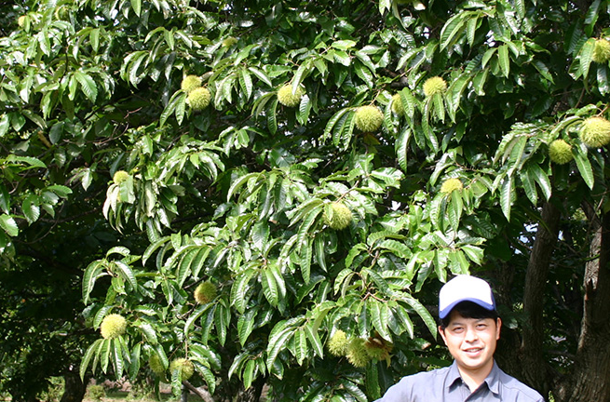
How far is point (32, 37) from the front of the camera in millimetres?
3451

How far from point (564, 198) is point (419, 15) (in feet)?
3.08

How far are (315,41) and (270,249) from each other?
94cm

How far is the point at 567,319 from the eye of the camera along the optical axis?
213 inches

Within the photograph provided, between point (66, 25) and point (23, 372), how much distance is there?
5424mm

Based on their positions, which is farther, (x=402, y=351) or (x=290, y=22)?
(x=290, y=22)

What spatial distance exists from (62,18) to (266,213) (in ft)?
5.28

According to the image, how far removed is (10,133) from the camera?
12.0 ft

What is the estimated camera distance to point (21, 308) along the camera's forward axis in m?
4.84

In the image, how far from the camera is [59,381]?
56.7ft

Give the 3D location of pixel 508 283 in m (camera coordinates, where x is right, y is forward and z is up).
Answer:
(1.16, 4.26, -0.47)

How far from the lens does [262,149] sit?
316 centimetres

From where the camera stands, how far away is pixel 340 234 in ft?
8.49

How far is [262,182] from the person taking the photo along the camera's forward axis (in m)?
2.67

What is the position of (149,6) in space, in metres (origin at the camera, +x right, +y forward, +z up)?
(-0.69, 3.31, 0.86)

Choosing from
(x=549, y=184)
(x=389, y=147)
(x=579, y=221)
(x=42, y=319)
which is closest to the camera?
(x=549, y=184)

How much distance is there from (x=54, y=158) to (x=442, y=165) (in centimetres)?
178

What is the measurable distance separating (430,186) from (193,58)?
1240 millimetres

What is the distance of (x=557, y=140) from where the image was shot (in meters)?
2.40

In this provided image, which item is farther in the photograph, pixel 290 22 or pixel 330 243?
pixel 290 22

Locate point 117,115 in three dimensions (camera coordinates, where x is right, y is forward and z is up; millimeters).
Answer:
(-902, 3598, 410)

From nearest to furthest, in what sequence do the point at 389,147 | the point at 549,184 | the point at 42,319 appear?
the point at 549,184 < the point at 389,147 < the point at 42,319

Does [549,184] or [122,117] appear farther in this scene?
[122,117]
